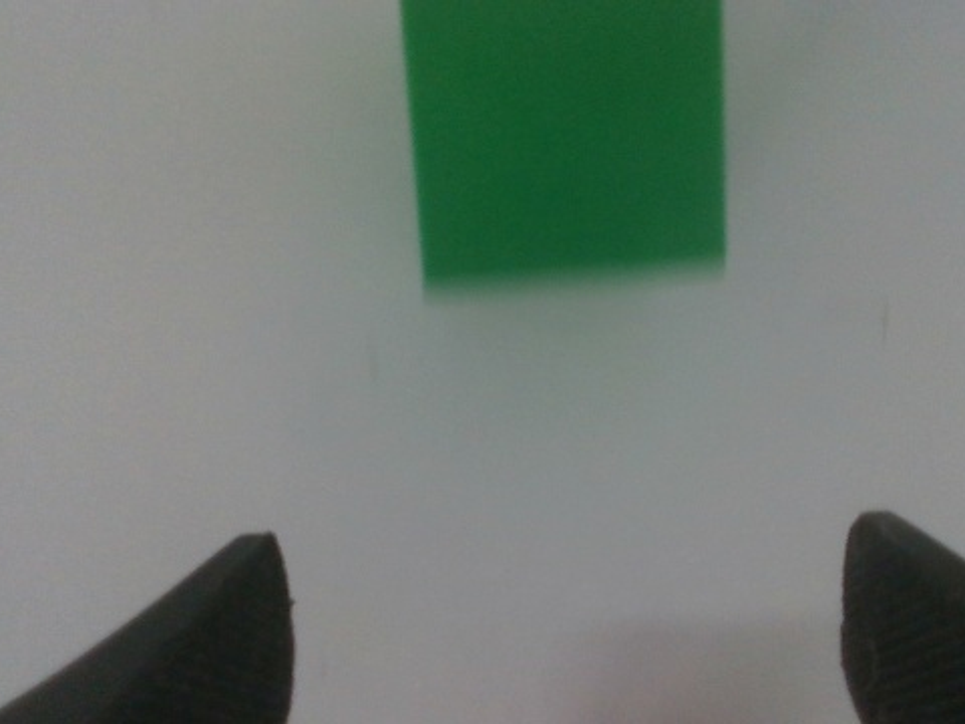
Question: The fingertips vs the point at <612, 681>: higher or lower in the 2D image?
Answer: higher

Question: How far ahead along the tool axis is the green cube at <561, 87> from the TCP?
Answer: 59 millimeters

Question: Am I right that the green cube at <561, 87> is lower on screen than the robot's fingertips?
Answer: no

